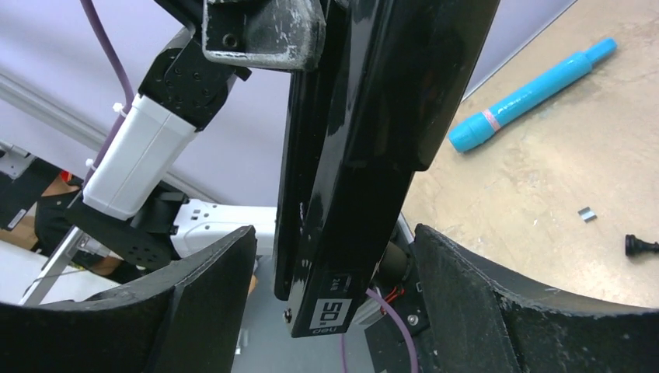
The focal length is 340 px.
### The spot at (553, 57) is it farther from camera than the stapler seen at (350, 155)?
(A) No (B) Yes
(B) Yes

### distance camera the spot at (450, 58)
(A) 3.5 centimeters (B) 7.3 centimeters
(B) 7.3 centimeters

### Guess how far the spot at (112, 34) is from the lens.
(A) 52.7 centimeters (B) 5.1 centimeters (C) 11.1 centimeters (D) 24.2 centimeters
(A) 52.7 centimeters

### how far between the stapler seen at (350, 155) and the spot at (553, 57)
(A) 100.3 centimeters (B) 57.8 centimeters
(B) 57.8 centimeters

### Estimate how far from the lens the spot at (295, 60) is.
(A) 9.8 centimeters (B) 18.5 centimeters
(A) 9.8 centimeters

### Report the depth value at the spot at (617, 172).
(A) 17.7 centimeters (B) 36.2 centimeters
(B) 36.2 centimeters

